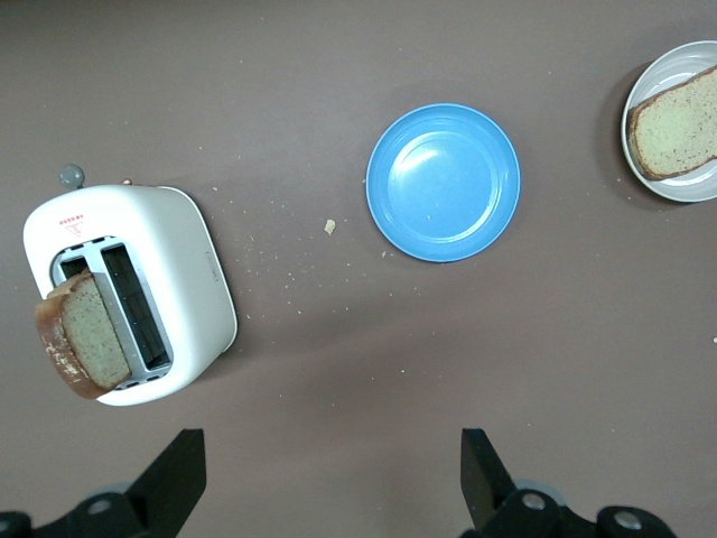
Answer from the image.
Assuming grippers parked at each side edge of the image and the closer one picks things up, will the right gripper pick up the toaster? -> No
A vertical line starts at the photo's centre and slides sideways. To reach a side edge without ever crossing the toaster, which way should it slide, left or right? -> Right
